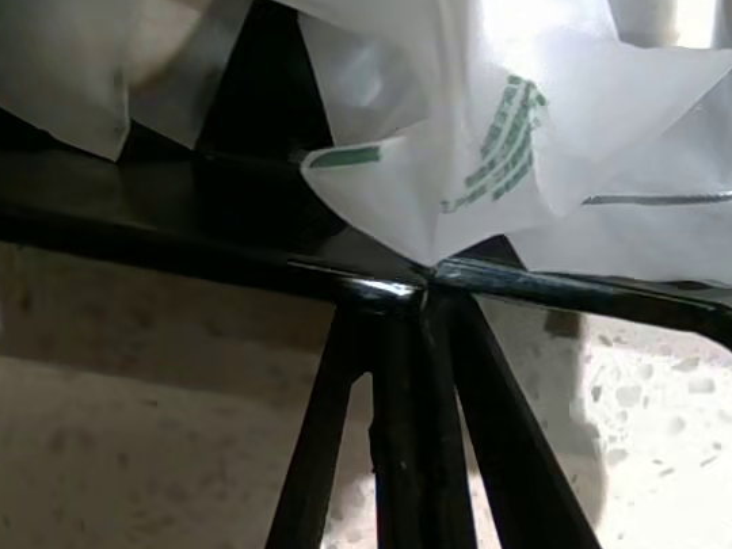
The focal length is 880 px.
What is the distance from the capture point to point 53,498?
168 millimetres

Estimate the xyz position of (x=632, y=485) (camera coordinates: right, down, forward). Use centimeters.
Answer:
(5.2, 4.2, 17.4)

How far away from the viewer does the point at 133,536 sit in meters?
0.171

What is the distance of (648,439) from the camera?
0.171 metres

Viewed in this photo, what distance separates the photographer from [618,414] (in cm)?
16.9

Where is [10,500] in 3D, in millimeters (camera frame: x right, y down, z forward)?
(-70, 44, 167)

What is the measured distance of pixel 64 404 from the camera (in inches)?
6.40

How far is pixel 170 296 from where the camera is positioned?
6.23 inches

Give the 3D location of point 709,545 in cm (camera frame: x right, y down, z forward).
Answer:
(7.0, 5.5, 17.9)

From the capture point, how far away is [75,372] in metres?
0.161

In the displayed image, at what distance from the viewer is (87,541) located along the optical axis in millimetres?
171

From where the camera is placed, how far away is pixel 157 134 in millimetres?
134
